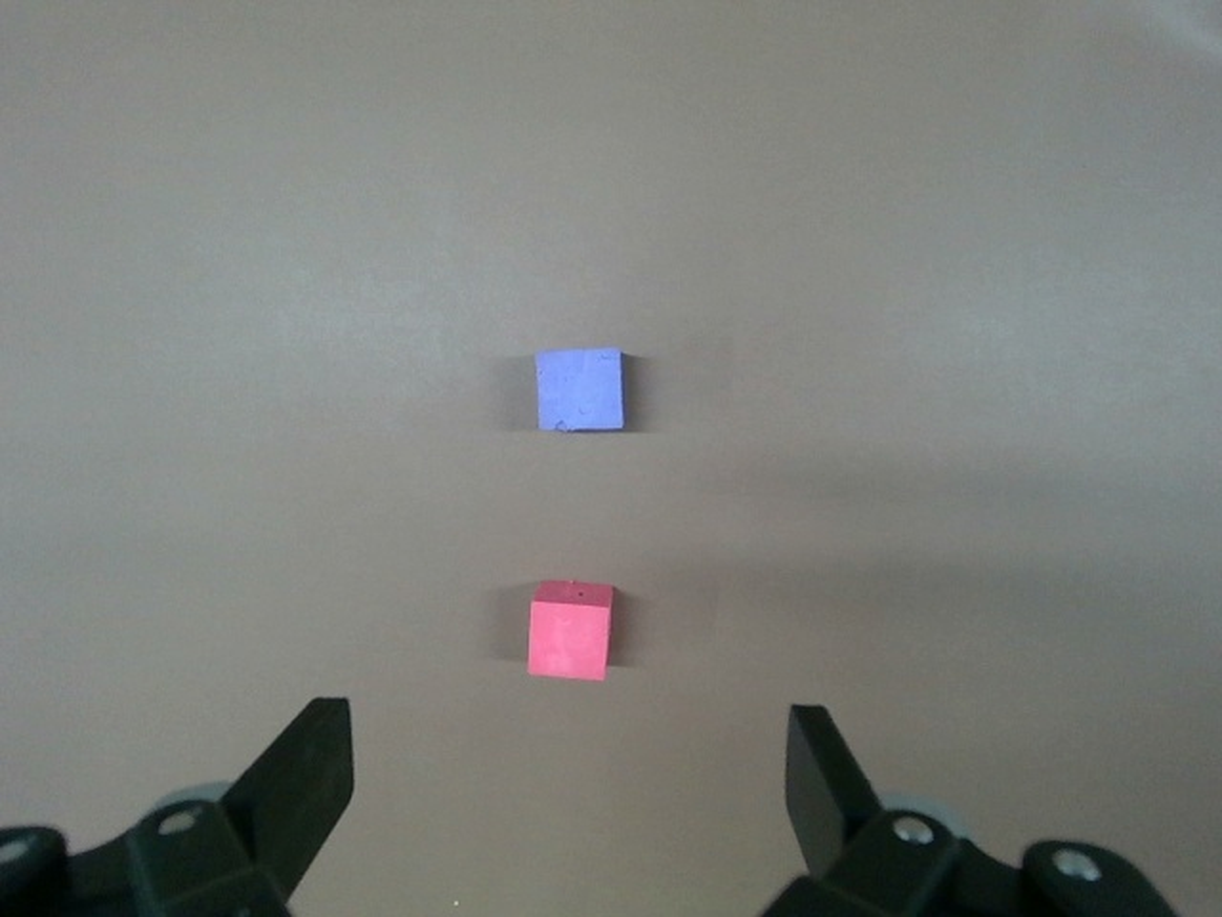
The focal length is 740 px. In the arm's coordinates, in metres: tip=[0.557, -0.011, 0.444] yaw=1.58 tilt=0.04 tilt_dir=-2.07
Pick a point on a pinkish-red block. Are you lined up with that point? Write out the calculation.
Pinkish-red block: at (569, 612)
Spot straight below the gripper: (623, 504)
Error right in the picture ≈ -0.041 m
Error up in the picture ≈ -0.075 m
Picture right, in the arm's axes = (cos(yaw), sin(yaw)) = (cos(1.58), sin(1.58)) = (-0.009, 1.000)
Picture up, in the arm's axes = (-sin(yaw), cos(yaw)) = (-1.000, -0.009)
Move = error right * picture right + error up * picture up = -0.041 * (-0.009, 1.000) + (-0.075) * (-1.000, -0.009) = (0.075, -0.040) m
Target = tip + move = (0.557, -0.011) + (0.075, -0.040) = (0.632, -0.051) m
Length of the move = sqrt(0.075^2 + (-0.040)^2) = 0.085 m
Lined up (within 0.02 m)? 0.085 >= 0.02, so no
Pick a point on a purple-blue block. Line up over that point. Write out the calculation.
Purple-blue block: at (579, 381)
Spot straight below the gripper: (623, 504)
Error right in the picture ≈ -0.029 m
Error up in the picture ≈ 0.099 m
Picture right, in the arm's axes = (cos(yaw), sin(yaw)) = (cos(1.58), sin(1.58)) = (-0.009, 1.000)
Picture up, in the arm's axes = (-sin(yaw), cos(yaw)) = (-1.000, -0.009)
Move = error right * picture right + error up * picture up = -0.029 * (-0.009, 1.000) + 0.099 * (-1.000, -0.009) = (-0.099, -0.030) m
Target = tip + move = (0.557, -0.011) + (-0.099, -0.030) = (0.458, -0.041) m
Length of the move = sqrt((-0.099)^2 + (-0.030)^2) = 0.103 m
Lined up to begin with (within 0.02 m)? 0.103 >= 0.02, so no
